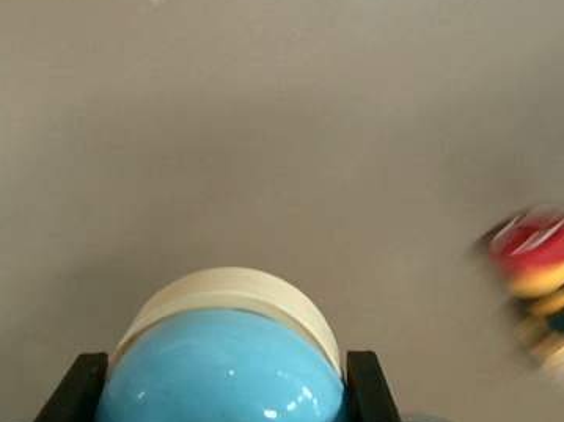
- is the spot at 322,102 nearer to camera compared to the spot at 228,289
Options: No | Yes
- No
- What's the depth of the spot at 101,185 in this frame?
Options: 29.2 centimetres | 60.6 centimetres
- 29.2 centimetres
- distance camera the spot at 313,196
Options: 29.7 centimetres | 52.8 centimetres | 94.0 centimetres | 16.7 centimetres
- 29.7 centimetres
